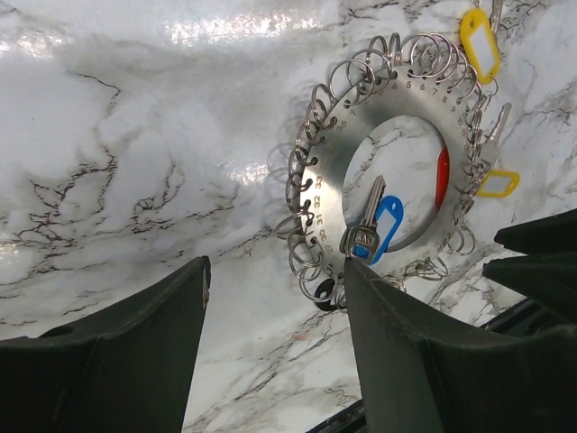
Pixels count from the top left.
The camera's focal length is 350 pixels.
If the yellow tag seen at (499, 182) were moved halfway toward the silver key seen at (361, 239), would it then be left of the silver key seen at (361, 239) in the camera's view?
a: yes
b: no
b
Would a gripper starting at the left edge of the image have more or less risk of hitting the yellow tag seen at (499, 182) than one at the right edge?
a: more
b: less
b
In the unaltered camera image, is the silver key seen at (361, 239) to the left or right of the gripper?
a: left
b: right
b
